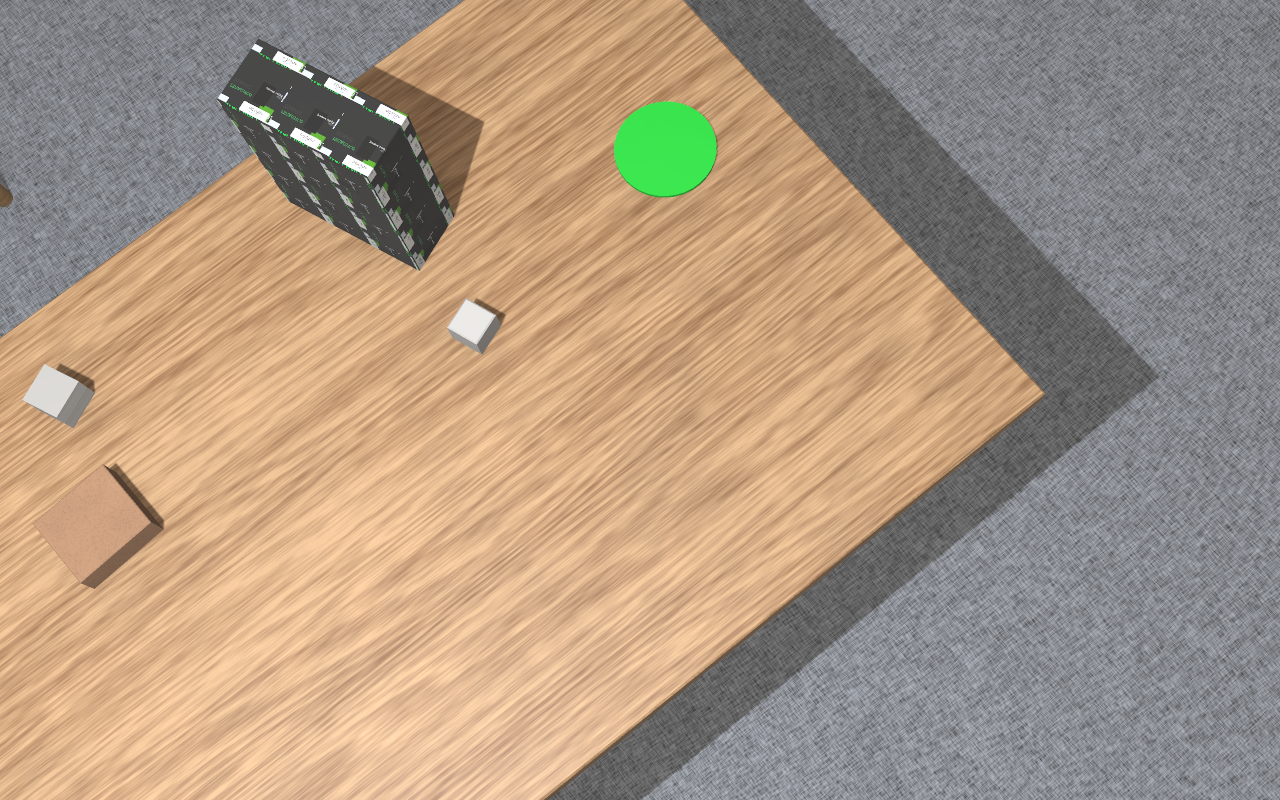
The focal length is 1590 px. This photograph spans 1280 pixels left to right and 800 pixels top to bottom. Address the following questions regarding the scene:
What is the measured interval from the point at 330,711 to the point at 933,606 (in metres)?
1.142

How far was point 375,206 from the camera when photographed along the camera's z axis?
4.404 feet

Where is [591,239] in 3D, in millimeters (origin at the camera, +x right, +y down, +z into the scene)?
(-45, -149, 1475)

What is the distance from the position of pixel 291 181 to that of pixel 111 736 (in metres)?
0.510

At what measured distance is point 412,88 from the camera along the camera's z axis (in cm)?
153.0

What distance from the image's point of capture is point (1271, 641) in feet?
7.341

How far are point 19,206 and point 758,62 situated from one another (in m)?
1.206

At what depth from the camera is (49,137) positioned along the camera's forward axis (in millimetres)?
2584

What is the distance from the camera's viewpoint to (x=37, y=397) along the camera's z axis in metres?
1.429

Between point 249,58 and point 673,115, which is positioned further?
point 673,115

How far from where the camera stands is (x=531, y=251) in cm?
147.6

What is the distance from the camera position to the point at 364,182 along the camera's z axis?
1289 millimetres

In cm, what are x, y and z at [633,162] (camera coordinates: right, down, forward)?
(-0.6, -22.2, 148.9)

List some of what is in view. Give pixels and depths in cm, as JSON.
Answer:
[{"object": "block", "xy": [58, 396], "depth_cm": 142.8}]

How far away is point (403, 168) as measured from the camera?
1330 mm

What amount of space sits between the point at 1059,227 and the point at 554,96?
1160mm

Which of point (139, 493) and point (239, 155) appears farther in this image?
point (239, 155)

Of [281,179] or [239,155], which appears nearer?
[281,179]
